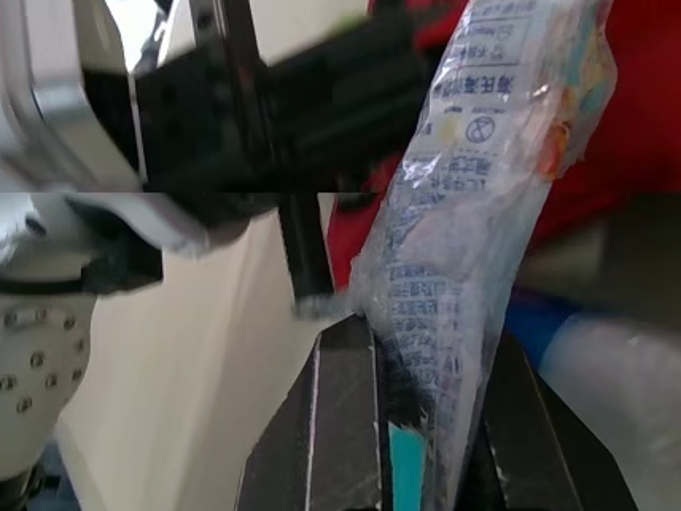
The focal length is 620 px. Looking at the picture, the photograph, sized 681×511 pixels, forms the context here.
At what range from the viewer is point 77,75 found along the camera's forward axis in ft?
0.392

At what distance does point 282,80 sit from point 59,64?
6.0 centimetres

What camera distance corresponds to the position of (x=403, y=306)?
0.247ft

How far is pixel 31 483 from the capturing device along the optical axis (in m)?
0.258

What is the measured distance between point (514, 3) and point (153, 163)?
0.330 ft

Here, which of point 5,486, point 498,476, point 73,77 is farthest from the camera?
point 5,486

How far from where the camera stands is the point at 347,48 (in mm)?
163

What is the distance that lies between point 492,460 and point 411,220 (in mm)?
31

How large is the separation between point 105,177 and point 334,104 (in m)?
0.059

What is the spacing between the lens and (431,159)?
8.2 centimetres

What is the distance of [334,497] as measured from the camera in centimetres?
5.8

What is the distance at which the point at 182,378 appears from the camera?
1.095ft

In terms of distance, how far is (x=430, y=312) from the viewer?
0.235 feet

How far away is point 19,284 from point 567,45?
0.178 m

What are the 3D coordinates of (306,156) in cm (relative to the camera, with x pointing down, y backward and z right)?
(-2.6, -16.5, -0.9)

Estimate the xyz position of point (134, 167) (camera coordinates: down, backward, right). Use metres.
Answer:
(-0.021, -0.154, -0.050)

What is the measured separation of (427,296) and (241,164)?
95 millimetres

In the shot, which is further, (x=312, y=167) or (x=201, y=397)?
(x=201, y=397)

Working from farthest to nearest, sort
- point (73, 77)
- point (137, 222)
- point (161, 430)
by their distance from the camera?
point (161, 430) > point (137, 222) > point (73, 77)

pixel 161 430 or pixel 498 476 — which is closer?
pixel 498 476

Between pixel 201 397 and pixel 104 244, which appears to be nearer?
pixel 104 244

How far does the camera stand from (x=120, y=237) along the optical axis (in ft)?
0.632

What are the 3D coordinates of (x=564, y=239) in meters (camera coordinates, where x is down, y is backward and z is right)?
(-0.004, -0.157, 0.055)
